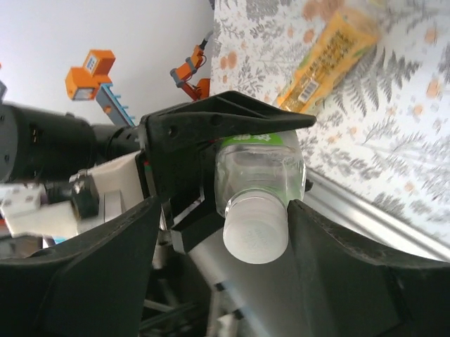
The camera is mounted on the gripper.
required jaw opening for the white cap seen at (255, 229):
0.03 m
